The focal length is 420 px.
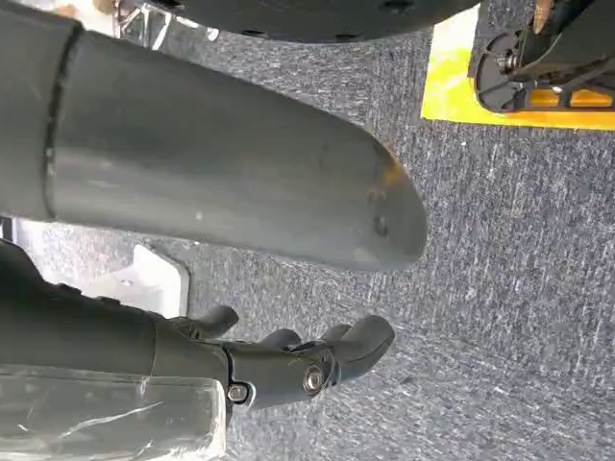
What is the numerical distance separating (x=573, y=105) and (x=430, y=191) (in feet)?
0.641

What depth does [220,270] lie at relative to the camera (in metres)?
0.963

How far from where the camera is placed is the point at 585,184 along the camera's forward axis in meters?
0.491

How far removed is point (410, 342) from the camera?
65.7cm

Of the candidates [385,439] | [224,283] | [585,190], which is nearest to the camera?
[585,190]

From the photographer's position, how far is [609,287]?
0.485 metres

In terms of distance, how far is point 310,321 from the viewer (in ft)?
2.590

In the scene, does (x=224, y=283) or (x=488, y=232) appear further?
(x=224, y=283)

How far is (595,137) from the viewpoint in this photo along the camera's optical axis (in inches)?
18.92

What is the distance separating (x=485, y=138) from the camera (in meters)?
0.556

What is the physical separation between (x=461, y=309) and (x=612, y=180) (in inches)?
9.42

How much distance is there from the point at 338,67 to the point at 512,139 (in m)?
0.306

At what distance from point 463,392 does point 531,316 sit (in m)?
0.153

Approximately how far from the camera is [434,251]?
2.027 feet

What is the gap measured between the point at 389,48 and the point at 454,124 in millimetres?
160

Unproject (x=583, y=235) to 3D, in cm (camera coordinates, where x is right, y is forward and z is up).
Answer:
(31.7, 49.6, -0.6)

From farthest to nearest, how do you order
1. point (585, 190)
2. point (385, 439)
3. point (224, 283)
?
1. point (224, 283)
2. point (385, 439)
3. point (585, 190)

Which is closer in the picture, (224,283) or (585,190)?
(585,190)

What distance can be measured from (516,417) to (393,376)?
0.598ft

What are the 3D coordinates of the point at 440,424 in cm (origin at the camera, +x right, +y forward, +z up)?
(20.0, 63.5, -29.4)

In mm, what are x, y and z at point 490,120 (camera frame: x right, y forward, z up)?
(235, 552, 142)

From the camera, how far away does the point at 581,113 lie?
487 millimetres

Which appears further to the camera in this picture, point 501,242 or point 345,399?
point 345,399
